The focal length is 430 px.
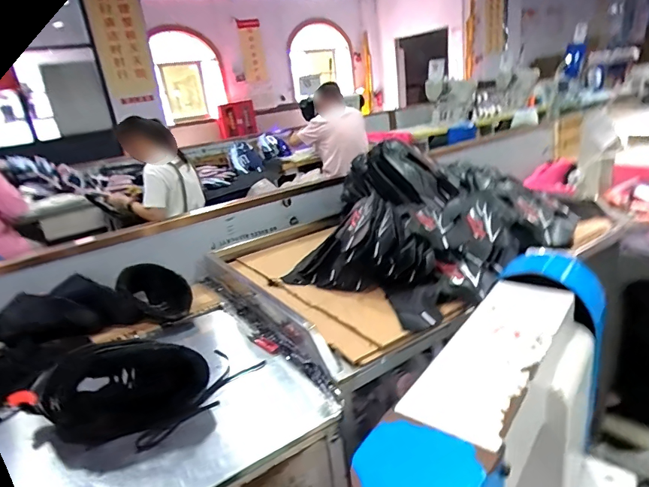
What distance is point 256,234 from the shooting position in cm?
123.7

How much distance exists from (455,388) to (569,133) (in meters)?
2.019

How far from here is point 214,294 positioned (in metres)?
1.045

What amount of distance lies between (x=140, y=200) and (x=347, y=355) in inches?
81.44

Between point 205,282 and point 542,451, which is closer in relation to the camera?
point 542,451

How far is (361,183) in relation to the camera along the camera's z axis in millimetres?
1181

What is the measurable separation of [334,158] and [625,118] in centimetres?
160.3

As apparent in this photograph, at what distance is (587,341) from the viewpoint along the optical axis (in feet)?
1.611

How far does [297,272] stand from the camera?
3.261 feet

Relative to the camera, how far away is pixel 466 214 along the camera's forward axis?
984mm

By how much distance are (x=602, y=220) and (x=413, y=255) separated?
1.969 ft

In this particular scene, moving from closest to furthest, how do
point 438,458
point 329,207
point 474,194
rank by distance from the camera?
1. point 438,458
2. point 474,194
3. point 329,207

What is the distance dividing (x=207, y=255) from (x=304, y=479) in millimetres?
624

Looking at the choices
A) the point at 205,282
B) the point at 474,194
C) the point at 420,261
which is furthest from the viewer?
the point at 205,282

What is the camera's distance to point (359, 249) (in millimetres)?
857

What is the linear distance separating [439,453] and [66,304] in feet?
2.901

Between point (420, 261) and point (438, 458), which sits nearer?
point (438, 458)

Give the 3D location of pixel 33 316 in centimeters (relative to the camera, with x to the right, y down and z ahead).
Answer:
(-63.3, 15.8, 92.7)

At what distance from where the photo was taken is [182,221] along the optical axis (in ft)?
3.779

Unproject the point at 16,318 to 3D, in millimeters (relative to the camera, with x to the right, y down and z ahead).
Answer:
(-672, 163, 928)

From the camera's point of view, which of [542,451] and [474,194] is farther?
[474,194]

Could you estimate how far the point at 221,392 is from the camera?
0.703 metres

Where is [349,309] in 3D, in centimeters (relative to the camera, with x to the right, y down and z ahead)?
(4.9, 12.9, 83.4)
